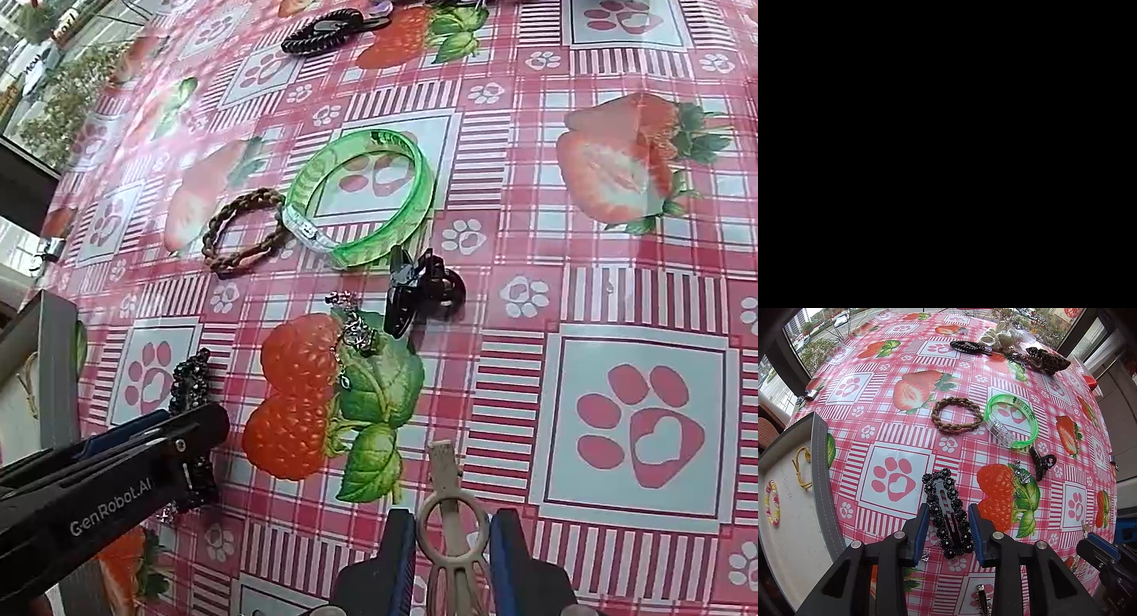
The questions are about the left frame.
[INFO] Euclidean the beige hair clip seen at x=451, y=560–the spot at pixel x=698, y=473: 9.9 centimetres.
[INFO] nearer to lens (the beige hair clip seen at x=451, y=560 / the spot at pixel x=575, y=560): The beige hair clip seen at x=451, y=560.
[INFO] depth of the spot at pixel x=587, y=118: 21.6 centimetres.
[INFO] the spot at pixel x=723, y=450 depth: 13.7 centimetres.
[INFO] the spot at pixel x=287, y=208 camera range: 24.6 centimetres.
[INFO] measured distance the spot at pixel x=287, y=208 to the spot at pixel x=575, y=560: 20.7 centimetres.
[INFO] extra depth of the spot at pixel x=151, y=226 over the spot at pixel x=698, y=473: 19.4 centimetres.
